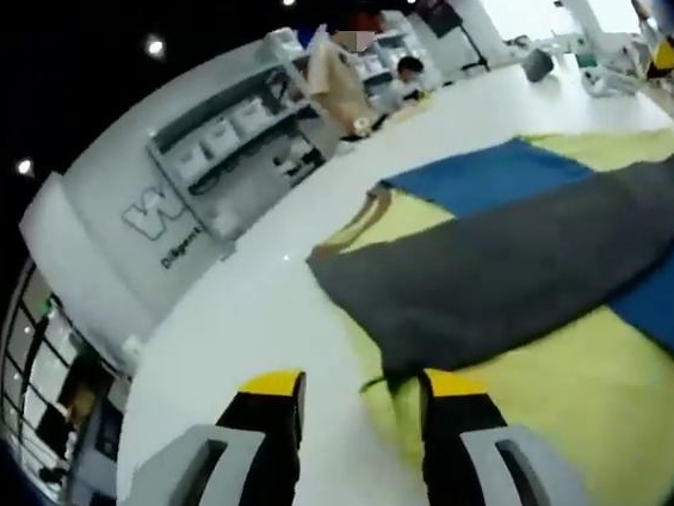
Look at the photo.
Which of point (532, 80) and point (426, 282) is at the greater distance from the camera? Point (532, 80)
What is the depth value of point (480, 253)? Roughly 155mm
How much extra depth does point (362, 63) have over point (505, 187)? Roughly 2442mm
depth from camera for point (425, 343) Roughly 128mm
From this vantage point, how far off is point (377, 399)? Roughly 118mm
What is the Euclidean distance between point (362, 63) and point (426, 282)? Roughly 3510mm
